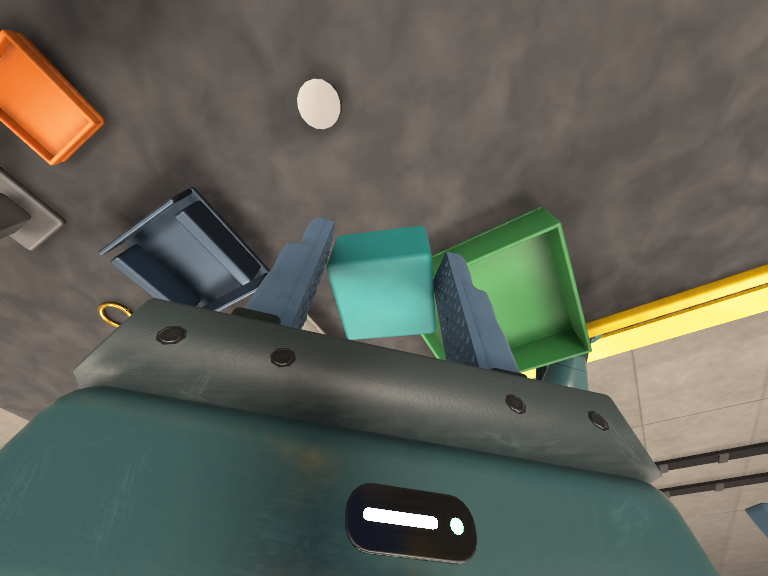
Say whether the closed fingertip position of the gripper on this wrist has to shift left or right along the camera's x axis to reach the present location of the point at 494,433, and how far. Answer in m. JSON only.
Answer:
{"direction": "right", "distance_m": 0.020}

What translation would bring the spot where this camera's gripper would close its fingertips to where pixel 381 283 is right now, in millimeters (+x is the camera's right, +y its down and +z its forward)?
(-2, 16, -9)

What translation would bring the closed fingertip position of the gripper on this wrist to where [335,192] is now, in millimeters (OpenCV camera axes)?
(-56, -90, 183)

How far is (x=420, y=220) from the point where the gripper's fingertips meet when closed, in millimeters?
213

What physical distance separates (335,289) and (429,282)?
4.6 centimetres

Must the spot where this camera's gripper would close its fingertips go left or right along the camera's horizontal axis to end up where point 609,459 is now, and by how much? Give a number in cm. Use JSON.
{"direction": "right", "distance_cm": 4.4}

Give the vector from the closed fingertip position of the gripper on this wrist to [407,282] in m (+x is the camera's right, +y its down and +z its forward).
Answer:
(0.010, 0.015, -0.010)

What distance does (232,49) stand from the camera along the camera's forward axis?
0.867 ft

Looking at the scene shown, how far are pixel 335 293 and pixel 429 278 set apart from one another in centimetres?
4.6

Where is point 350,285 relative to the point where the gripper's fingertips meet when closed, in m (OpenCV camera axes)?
(-0.017, 0.016, -0.008)

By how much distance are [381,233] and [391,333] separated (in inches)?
2.13

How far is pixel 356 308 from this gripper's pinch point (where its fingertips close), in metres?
0.032

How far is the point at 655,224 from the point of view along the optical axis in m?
0.345

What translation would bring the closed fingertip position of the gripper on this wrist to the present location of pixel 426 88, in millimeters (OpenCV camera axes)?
(38, -168, 125)

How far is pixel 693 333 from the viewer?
4.678 feet

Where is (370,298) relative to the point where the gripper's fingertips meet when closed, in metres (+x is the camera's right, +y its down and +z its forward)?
(-0.008, 0.023, -0.004)

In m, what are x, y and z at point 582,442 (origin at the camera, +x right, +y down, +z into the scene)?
(0.041, 0.032, 0.062)

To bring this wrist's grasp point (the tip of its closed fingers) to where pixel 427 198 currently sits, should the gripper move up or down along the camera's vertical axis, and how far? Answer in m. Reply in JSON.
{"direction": "up", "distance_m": 0.083}

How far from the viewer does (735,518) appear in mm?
2667

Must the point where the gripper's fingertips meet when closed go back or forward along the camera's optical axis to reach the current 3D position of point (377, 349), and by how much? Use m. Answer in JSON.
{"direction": "back", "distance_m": 0.085}
